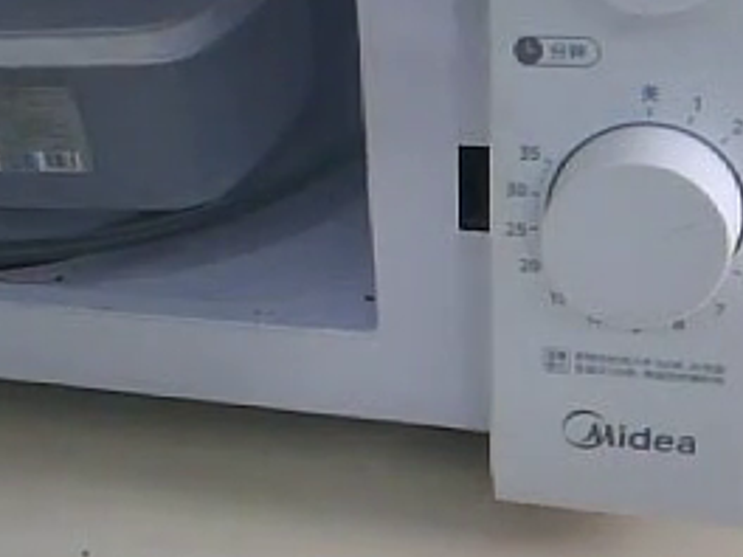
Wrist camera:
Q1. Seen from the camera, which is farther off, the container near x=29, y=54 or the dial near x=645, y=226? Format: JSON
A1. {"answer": "container"}

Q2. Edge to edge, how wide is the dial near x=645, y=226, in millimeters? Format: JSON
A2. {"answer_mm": 44}

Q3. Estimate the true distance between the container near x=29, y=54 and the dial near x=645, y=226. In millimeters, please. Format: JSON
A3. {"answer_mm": 215}

